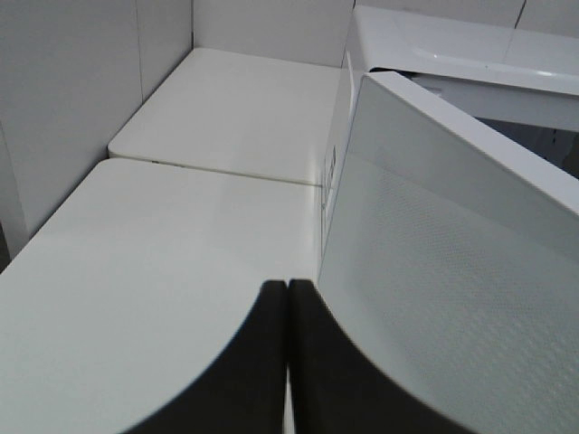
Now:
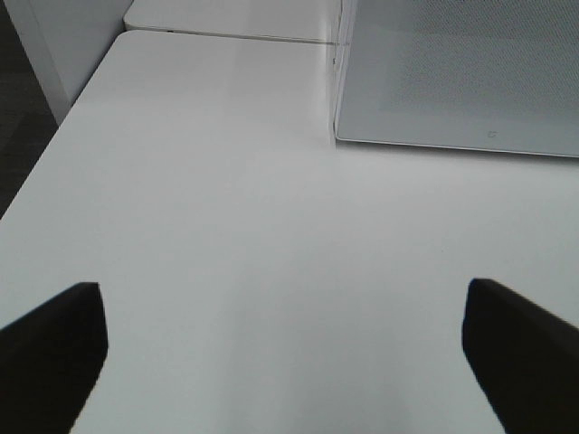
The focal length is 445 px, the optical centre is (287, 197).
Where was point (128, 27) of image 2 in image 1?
[111, 154]
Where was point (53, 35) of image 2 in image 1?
[23, 165]
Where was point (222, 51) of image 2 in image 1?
[206, 187]
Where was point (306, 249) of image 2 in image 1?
out of view
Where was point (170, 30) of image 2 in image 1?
[155, 160]
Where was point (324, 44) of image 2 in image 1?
[312, 186]
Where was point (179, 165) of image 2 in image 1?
[141, 319]
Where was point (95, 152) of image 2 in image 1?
[43, 298]
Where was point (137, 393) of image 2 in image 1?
out of view
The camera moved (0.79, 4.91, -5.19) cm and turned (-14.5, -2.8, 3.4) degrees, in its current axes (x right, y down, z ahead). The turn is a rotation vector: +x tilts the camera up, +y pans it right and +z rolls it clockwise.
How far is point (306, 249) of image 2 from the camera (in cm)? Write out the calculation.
In image 1: out of view, so can't triangulate
Depth ≈ 43.0 cm
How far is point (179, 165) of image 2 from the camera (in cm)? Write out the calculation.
In image 1: (141, 319)
Lens distortion: small
Corrected for the turn = (141, 319) rotated by (14.5, 2.8, -3.4) degrees = (174, 210)
Shift in y = 210 - 165 = 45 px
Pixels from centre = 210 - 197 = 13 px
Depth = (focal length * move down - pixels from centre * move ahead) / shift = (445 * 4.91 - 13 * (-5.19)) / 45 = (2184.95 - (-67.47)) / 45 = 2252.42 / 45 = 50.1 cm
